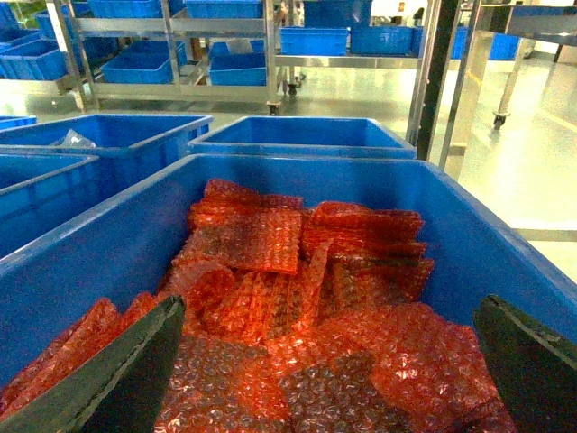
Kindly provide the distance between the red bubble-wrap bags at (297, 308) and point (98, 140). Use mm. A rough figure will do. roughly 923 mm
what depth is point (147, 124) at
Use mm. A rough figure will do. roughly 993 mm
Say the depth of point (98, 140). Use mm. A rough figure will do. roughly 1009 mm
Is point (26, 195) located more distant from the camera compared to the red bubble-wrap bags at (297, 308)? yes
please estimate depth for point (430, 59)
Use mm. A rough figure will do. roughly 724 mm
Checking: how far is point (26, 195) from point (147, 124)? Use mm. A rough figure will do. roughly 640 mm
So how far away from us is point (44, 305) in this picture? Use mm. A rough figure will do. roughly 247 mm
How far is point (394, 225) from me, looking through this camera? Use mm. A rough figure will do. roughly 449 mm
